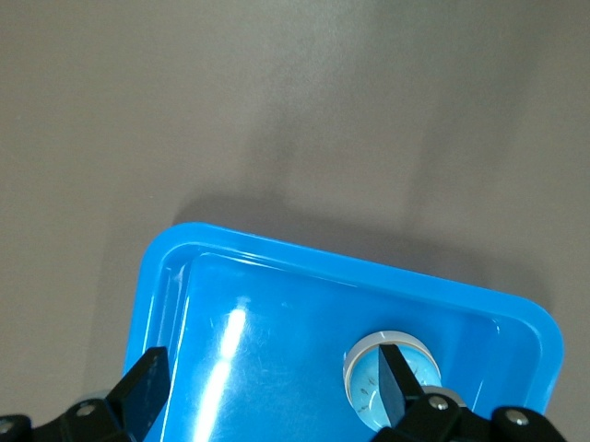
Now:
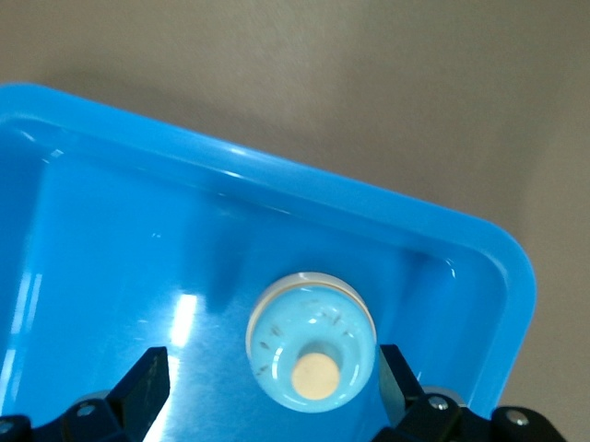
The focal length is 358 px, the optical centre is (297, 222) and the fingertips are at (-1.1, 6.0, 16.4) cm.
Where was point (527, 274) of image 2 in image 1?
[555, 333]
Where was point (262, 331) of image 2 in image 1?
[361, 381]
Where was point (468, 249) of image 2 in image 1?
[509, 318]
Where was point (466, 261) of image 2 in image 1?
[507, 324]
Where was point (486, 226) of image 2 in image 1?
[521, 301]
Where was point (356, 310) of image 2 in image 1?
[425, 360]
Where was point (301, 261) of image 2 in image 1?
[382, 322]
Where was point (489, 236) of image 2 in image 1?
[524, 308]
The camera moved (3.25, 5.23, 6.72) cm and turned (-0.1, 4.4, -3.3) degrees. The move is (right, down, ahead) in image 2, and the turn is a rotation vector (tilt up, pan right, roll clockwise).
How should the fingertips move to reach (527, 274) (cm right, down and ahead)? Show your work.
Same point in image 1: (555, 333)
Lens distortion: small
Corrected for the turn = (555, 333) rotated by (0.1, -4.4, 3.3) degrees = (509, 340)
Parallax in y = 340 - 274 = 66 px
Pixels from centre = 340 - 222 = 118 px
Depth = (focal length * move down - pixels from centre * move ahead) / parallax = (358 * 5.23 - 118 * 6.72) / 66 = (1872.34 - 792.96) / 66 = 1079.38 / 66 = 16.4 cm
Right of the camera ~ 10.7 cm
Down from the camera ~ 2.4 cm
From the fingertips = (right, down, depth) - fingertips = (10.7, 2.4, 16.4) - (-1.1, 6.0, 16.4) = (11.8, -3.6, 0.0) cm
Is that point where the fingertips would close? no
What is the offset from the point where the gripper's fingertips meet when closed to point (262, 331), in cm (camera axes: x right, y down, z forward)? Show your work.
Same point in image 1: (361, 381)
Lens distortion: small
Corrected for the turn = (361, 381) rotated by (0.1, -4.4, 3.3) degrees = (324, 381)
Parallax in x = 324 - 262 = 62 px
Pixels from centre = 324 - 297 = 27 px
Depth = (focal length * move right - pixels from centre * move ahead) / parallax = (358 * 3.25 - 27 * 6.72) / 62 = (1163.5 - 181.44) / 62 = 982.06 / 62 = 15.8 cm
Right of the camera = (x - centre x) * depth / focal length = (262 - 297) * 15.8 / 358 = -1.5 cm
Down from the camera = (y - centre y) * depth / focal length = (331 - 222) * 15.8 / 358 = 4.8 cm
From the fingertips = (right, down, depth) - fingertips = (-1.5, 4.8, 15.8) - (-1.1, 6.0, 16.4) = (-0.4, -1.2, -0.6) cm
Is that point where the fingertips would close? maybe
